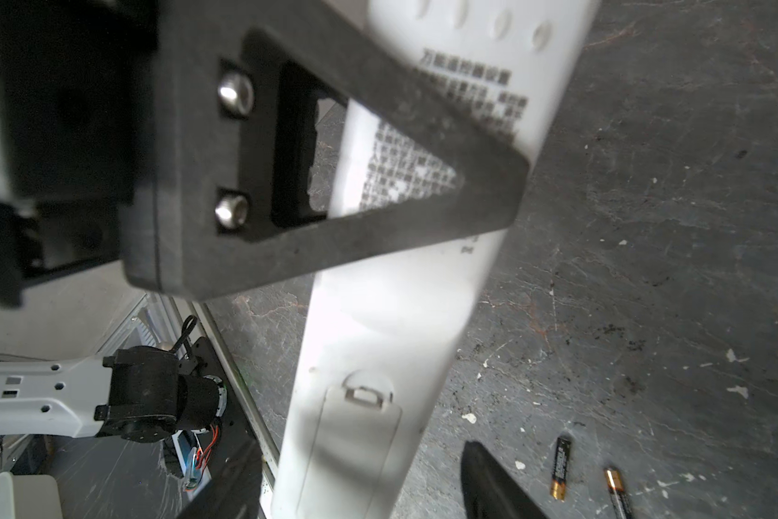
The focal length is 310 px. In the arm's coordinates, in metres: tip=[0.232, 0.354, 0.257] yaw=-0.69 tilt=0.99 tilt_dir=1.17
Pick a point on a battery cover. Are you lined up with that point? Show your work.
Battery cover: pixel (351, 456)
Where the gripper would land if lowered straight down: (370, 453)
Error right in the picture: about -0.008 m
Error up in the picture: about 0.000 m
Picture right, in the arm's axes = (cos(yaw), sin(yaw)) = (cos(-0.69), sin(-0.69)) = (0.771, -0.637)
Picture up, in the arm's axes = (-sin(yaw), cos(yaw)) = (0.637, 0.771)
Move = error right * picture right + error up * picture up = -0.008 * (0.771, -0.637) + 0.000 * (0.637, 0.771) = (-0.006, 0.005) m
New position = tip + move = (0.232, 0.354) + (-0.006, 0.005) = (0.226, 0.359) m
Length of the move = sqrt((-0.006)^2 + 0.005^2) = 0.008 m
Lined up (within 0.02 m)? 0.008 < 0.02, so yes
